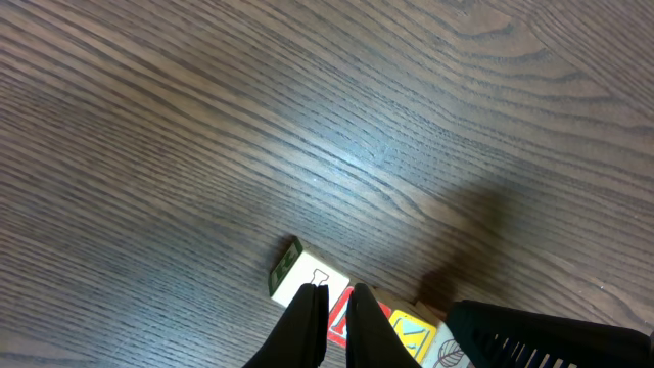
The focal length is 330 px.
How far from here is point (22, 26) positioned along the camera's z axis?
0.156m

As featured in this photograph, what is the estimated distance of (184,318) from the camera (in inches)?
7.22

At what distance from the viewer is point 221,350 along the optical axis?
18.9 centimetres

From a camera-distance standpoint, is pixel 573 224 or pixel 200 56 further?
pixel 573 224

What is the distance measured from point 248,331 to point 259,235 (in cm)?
5.7

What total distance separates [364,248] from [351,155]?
57 mm

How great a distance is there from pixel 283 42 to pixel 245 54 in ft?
0.071

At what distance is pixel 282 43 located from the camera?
18.2 centimetres

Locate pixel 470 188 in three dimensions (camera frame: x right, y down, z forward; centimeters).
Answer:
(9.2, 0.2, 21.4)

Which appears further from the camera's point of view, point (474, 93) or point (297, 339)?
point (474, 93)

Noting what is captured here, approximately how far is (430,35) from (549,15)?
3.42 inches

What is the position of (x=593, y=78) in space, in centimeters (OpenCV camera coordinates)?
(18.2, -7.3, 22.6)

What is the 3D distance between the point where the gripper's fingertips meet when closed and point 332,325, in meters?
0.084

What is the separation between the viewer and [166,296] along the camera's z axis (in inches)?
7.10

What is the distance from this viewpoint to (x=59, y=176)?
165 millimetres

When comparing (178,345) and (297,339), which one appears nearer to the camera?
(297,339)

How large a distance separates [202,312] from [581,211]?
262mm

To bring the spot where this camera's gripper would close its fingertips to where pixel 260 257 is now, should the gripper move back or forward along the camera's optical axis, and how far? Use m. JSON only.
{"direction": "forward", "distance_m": 0.094}

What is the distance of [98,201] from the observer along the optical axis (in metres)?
0.169

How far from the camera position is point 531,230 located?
0.227 metres

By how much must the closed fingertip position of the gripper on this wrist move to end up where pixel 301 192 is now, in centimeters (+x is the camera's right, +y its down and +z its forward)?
(-1.4, -2.9, 9.6)

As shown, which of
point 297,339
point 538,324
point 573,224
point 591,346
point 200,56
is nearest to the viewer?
point 297,339

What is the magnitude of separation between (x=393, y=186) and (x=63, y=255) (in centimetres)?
18.2

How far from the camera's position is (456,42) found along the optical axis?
0.203 metres

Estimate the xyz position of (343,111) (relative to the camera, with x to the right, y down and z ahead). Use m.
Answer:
(0.009, -0.042, 0.192)

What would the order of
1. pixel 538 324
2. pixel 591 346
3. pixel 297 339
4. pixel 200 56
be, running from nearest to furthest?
pixel 297 339 < pixel 591 346 < pixel 538 324 < pixel 200 56

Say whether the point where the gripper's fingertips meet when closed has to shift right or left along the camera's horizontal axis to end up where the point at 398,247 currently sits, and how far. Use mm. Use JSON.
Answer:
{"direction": "right", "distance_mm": 44}
